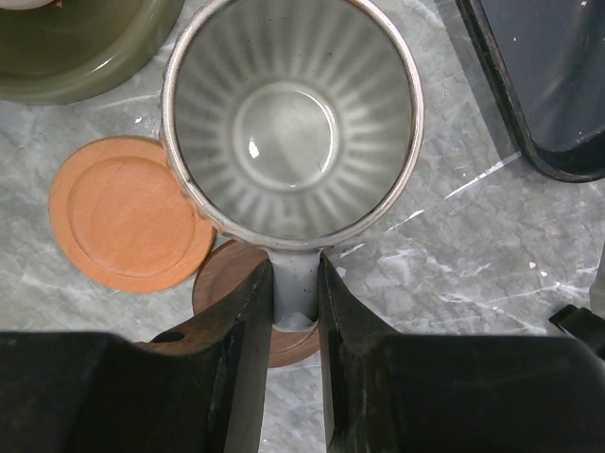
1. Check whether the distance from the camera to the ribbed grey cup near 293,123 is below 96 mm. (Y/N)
N
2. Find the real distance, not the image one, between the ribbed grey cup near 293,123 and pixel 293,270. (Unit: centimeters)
6.1
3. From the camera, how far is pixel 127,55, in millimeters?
177
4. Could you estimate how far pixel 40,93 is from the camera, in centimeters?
17.9
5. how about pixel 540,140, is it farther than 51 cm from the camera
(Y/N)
N
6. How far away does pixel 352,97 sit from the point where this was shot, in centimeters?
14.3
